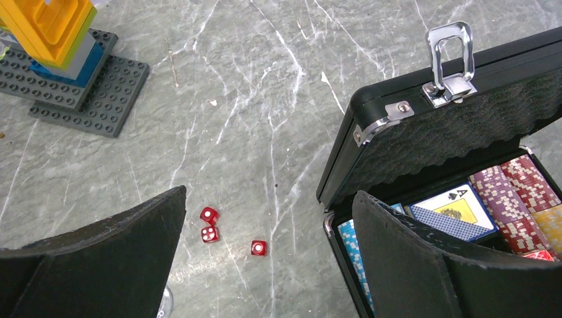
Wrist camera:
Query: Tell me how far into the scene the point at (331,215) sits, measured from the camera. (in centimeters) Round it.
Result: about 34 cm
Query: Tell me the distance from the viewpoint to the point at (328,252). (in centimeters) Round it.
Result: about 36 cm
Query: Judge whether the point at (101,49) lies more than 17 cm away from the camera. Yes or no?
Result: yes
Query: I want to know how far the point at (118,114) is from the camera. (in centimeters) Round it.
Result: about 41 cm
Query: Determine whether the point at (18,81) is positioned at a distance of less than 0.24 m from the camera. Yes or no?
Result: no
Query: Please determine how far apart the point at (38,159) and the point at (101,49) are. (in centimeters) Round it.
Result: about 18 cm
